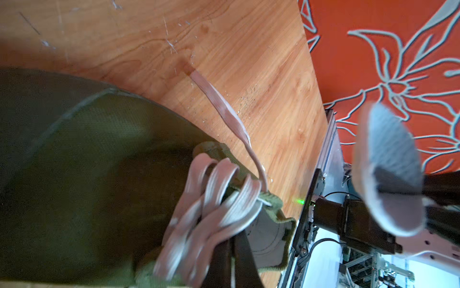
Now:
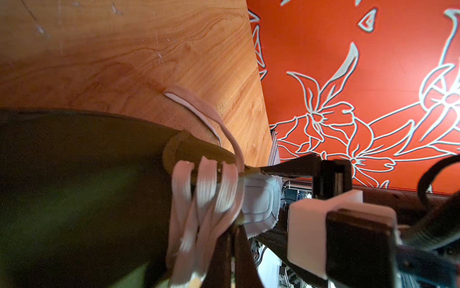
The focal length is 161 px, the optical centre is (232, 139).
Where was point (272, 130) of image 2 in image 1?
[328, 110]
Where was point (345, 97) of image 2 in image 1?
[450, 51]
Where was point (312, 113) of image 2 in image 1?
[389, 82]
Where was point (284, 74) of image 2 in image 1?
[344, 36]
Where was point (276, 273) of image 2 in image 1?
[335, 270]
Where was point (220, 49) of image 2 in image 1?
[248, 21]
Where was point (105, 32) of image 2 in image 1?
[108, 31]
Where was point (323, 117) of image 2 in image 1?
[407, 86]
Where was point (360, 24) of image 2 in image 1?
out of view
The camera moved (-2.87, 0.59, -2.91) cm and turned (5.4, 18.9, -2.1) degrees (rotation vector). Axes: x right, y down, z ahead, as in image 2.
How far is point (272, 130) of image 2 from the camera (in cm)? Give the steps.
In image 1: (328, 110)
Lens distortion: small
With the camera's turn undone = (328, 110) rotated by (-5.4, -18.9, 2.1) degrees = (266, 130)
Disparity in x = 266 − 272 = -6 px, too small to triangulate
Depth ≈ 65.5 cm
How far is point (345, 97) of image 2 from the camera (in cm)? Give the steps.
In image 1: (450, 51)
Lens distortion: small, but non-square pixels can throw off triangulation
Depth ≈ 48.6 cm
